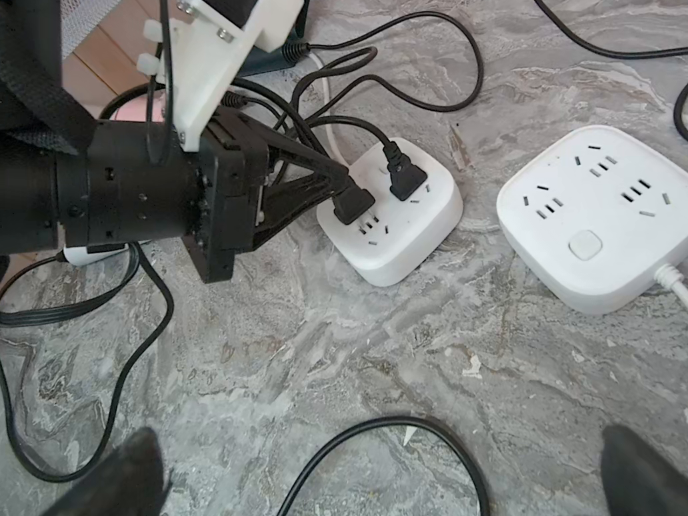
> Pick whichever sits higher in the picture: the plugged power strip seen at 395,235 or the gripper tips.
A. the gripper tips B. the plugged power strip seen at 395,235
B
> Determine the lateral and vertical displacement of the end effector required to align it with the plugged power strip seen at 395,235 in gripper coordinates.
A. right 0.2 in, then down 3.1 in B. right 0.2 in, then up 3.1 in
A
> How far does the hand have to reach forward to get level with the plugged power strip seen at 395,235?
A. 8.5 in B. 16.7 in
A
